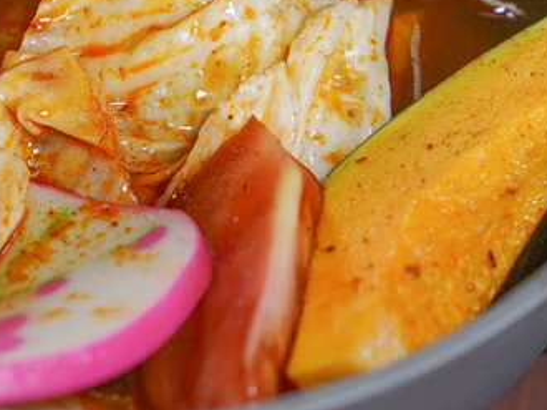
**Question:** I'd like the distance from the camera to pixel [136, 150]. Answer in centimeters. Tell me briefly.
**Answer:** The camera is separated from pixel [136, 150] by 27.1 cm.

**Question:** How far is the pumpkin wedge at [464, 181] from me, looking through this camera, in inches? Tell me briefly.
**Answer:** The depth of the pumpkin wedge at [464, 181] is 9.6 in.

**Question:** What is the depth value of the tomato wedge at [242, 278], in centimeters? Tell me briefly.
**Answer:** From the viewpoint of this photo, the tomato wedge at [242, 278] is 23.0 cm away.

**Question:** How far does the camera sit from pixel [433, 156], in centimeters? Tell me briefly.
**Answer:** In this image, the depth of pixel [433, 156] is roughly 24.6 cm.

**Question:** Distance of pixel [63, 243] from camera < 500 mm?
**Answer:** yep

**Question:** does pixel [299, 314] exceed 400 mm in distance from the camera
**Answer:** nope

